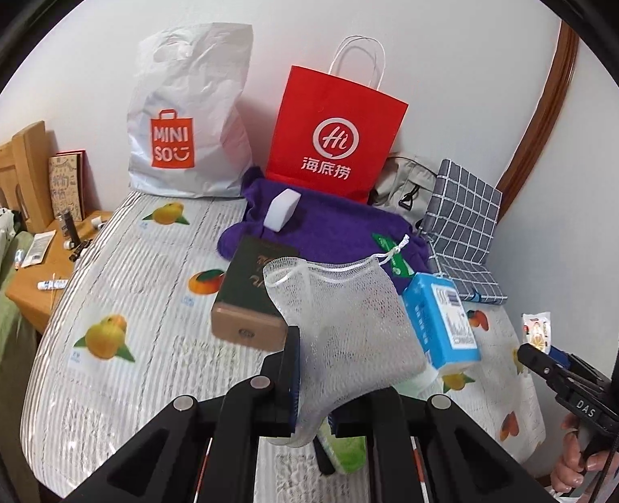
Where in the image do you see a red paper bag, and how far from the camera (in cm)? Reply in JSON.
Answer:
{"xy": [333, 131], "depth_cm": 42.0}

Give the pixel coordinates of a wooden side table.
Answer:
(39, 269)

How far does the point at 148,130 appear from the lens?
0.314m

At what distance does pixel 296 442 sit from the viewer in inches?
3.49

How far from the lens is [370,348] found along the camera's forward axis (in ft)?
0.262

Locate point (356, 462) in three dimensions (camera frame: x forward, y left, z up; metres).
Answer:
(0.173, -0.047, -0.203)

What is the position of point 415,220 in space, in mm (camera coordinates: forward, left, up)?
(541, -248, 75)

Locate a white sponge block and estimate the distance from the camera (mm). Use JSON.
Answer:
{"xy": [281, 211], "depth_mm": 387}

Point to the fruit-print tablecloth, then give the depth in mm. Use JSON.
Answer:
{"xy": [123, 306], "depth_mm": 245}

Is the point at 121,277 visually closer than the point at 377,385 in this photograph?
No

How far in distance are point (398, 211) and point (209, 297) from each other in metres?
0.436

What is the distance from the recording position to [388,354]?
7.5 cm

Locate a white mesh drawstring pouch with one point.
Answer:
(346, 334)

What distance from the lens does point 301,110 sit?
1.289ft

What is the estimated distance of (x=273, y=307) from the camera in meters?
0.244

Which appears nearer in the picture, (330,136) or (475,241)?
(330,136)

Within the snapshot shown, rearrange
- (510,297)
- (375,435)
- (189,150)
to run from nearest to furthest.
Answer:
(375,435) < (189,150) < (510,297)

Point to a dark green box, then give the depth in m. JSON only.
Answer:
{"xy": [249, 297], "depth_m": 0.245}

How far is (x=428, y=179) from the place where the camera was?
49.7 centimetres

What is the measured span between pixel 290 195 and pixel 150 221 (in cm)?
24.8

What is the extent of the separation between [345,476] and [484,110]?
83.1 cm

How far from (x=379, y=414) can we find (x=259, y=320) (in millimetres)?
188

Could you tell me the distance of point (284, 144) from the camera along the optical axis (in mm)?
438
